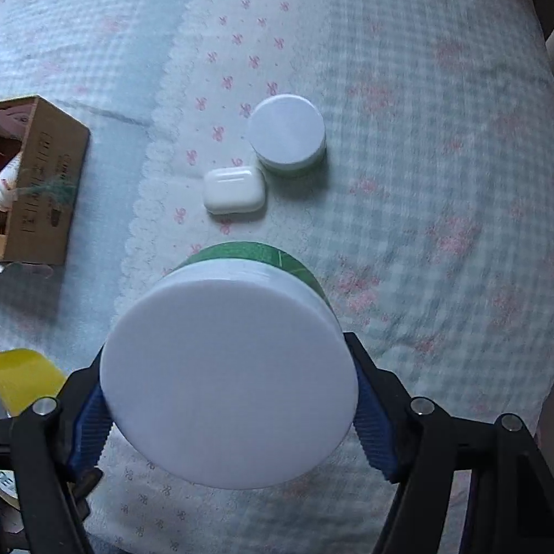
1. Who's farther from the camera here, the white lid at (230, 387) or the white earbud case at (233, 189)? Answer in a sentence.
Comparing the white lid at (230, 387) with the white earbud case at (233, 189), the object at greater depth is the white earbud case.
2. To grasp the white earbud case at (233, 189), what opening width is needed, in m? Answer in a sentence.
Width-wise, the white earbud case at (233, 189) comes in at 0.060 m.
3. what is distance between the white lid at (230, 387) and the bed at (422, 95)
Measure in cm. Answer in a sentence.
A straight line from the white lid at (230, 387) to the bed at (422, 95) would be 35.1 cm long.
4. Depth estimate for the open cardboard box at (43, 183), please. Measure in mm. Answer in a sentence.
The distance from the camera to the open cardboard box at (43, 183) is 303 mm.
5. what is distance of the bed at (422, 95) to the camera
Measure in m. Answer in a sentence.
From where the picture was taken, the bed at (422, 95) is about 0.283 m away.
